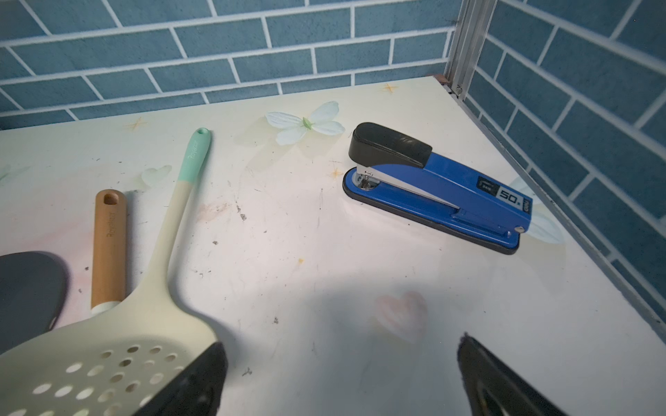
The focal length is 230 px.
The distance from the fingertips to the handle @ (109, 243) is 8.5 inches.
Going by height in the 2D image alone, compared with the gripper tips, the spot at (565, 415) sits lower.
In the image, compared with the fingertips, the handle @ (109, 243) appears higher.
